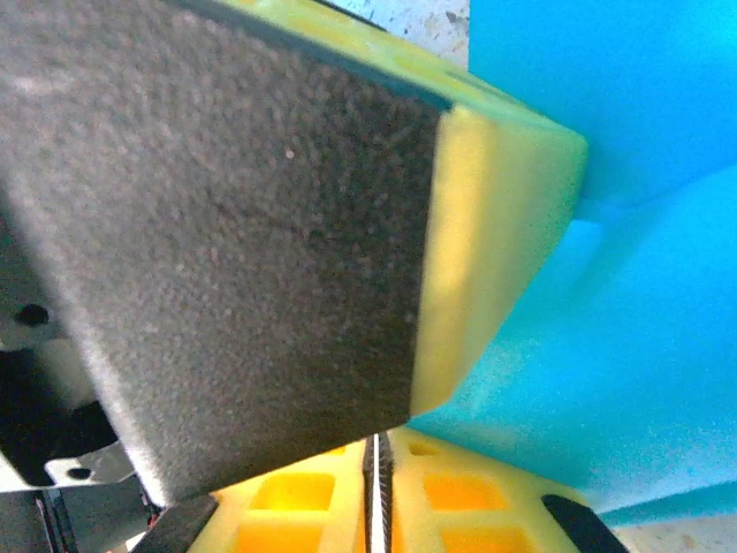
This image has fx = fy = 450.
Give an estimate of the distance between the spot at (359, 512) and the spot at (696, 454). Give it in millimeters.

48 mm

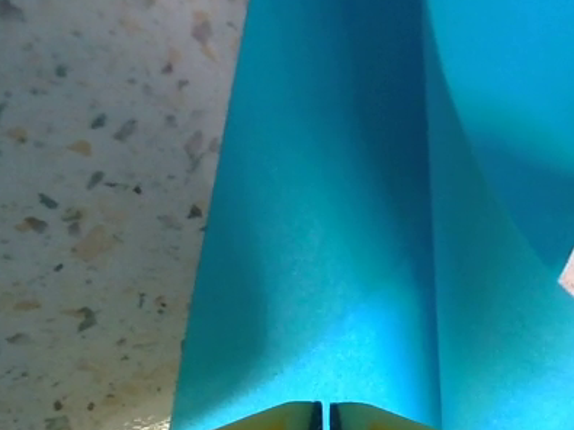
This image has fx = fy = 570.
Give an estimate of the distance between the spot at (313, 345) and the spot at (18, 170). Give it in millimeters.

58 mm

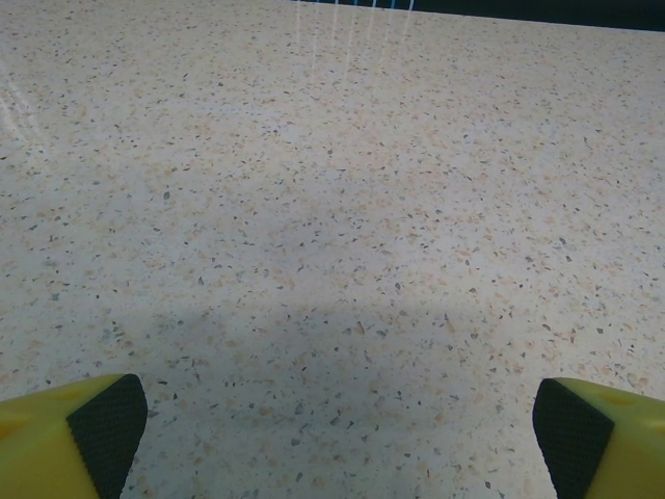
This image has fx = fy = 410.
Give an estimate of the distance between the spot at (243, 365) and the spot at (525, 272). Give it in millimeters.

142 mm

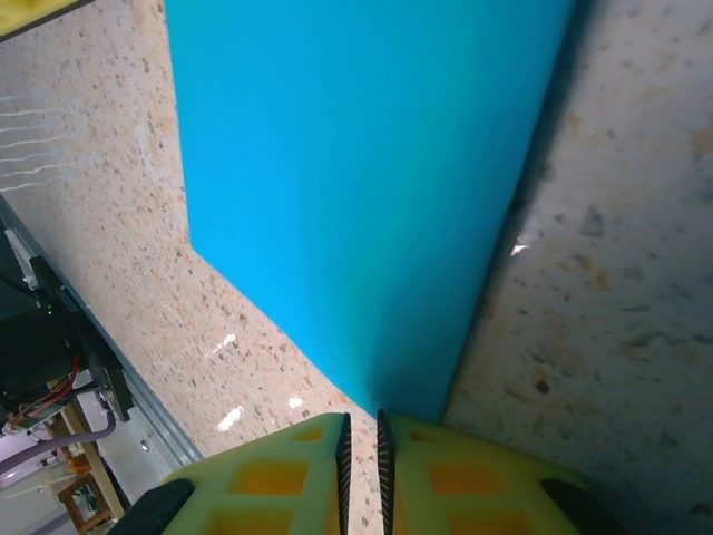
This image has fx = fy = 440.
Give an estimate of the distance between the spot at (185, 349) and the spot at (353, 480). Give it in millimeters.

103 mm

